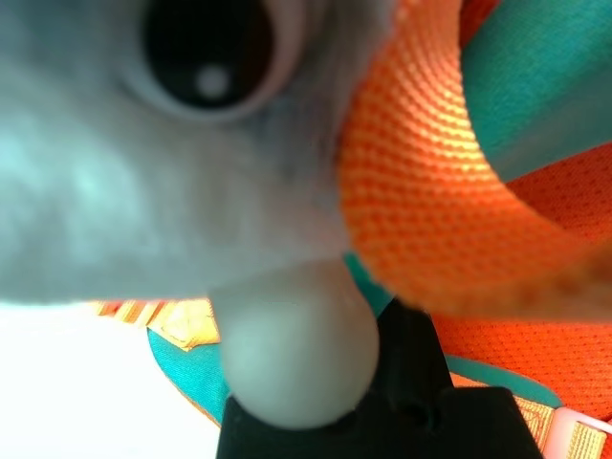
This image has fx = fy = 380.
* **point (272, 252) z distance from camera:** 0.066 meters
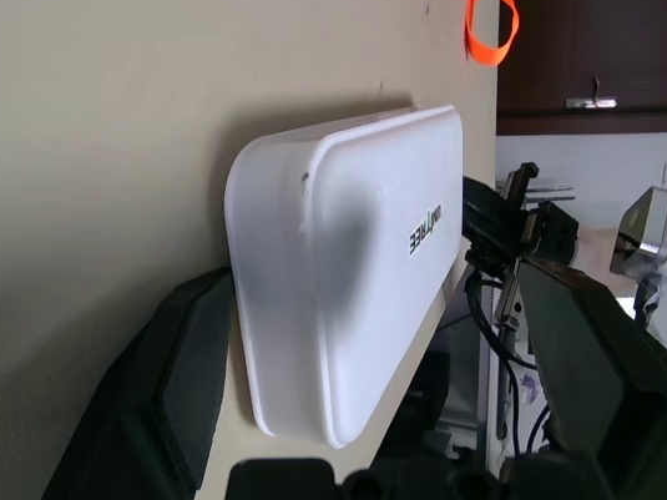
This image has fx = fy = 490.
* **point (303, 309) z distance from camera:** 0.117 meters
